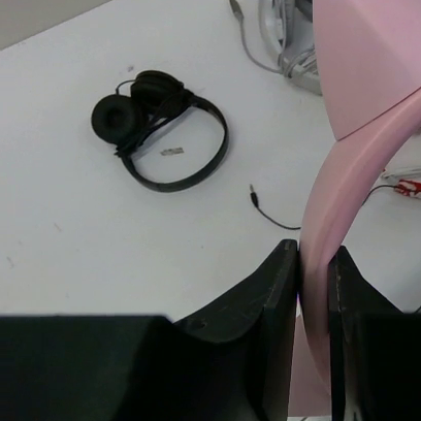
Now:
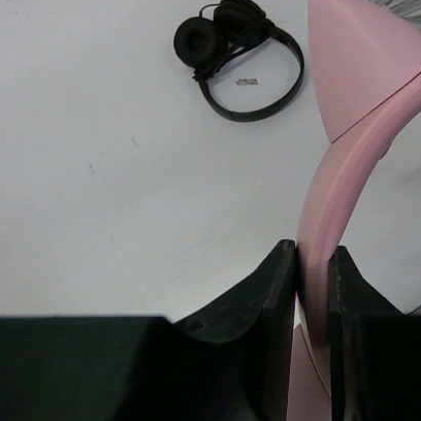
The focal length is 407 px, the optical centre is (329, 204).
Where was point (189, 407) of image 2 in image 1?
on the gripper
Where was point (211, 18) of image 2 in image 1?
[128, 94]
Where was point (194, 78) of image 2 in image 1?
[116, 155]
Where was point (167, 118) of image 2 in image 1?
[91, 197]
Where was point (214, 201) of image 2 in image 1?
[148, 277]
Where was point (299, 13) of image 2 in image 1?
[218, 80]
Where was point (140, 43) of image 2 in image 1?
[57, 126]
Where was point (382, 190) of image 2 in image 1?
hidden
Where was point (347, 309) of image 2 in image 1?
on the gripper
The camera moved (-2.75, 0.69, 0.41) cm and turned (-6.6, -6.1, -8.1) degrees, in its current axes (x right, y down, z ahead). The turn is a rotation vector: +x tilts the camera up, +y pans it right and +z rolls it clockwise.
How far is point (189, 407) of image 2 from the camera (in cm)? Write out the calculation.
In image 1: it moves with the camera, so can't triangulate
Estimated depth ≈ 4.7 cm
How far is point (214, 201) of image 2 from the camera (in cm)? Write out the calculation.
In image 1: (148, 277)
Lens distortion: small
Without the rotation = (148, 277) rotated by (6.6, 6.1, 8.1) degrees = (194, 206)
Disparity in x = 194 − 214 = -20 px
Pixels from centre = 194 − 329 = -135 px
Depth = (focal length × move right − pixels from centre × move ahead) ÷ disparity = (407 × (-2.75) − (-135) × 0.41) ÷ (-20) = (-1119.25 − (-55.35)) ÷ (-20) = -1063.9 ÷ (-20) = 53.2 cm
